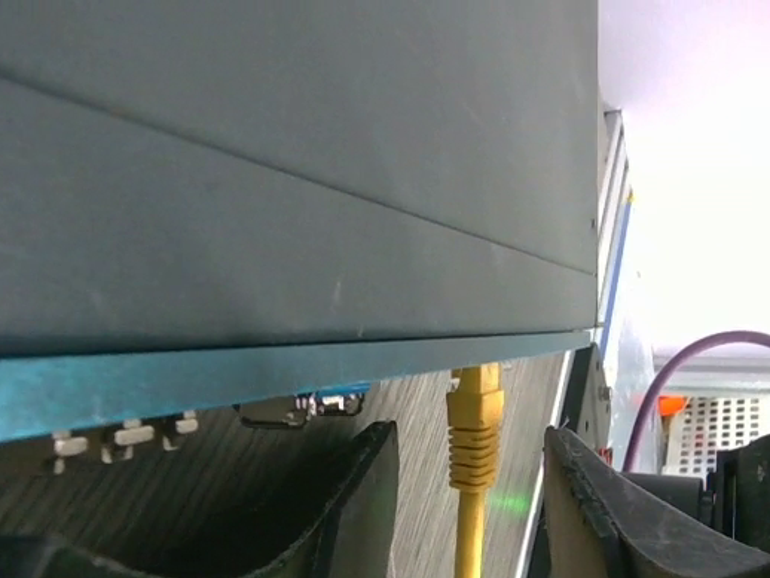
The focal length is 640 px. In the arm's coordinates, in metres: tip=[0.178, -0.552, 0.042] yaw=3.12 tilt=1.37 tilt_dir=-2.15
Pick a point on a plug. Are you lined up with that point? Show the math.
Plug: at (474, 424)
Where the gripper would land, going straight down: (467, 437)
Offset right in the picture ≈ -0.012 m
Offset up in the picture ≈ 0.003 m
Picture right, in the arm's axes = (cos(yaw), sin(yaw)) = (cos(3.12), sin(3.12)) = (-1.000, 0.022)
Picture up, in the arm's axes = (-sin(yaw), cos(yaw)) = (-0.022, -1.000)
Move = offset right * picture right + offset up * picture up = -0.012 * (-1.000, 0.022) + 0.003 * (-0.022, -1.000) = (0.012, -0.003) m
Target = tip + move = (0.178, -0.552) + (0.012, -0.003) = (0.190, -0.555) m
Distance to move = sqrt(0.012^2 + (-0.003)^2) = 0.012 m
Lined up (within 0.02 m)? 0.012 < 0.02, so yes
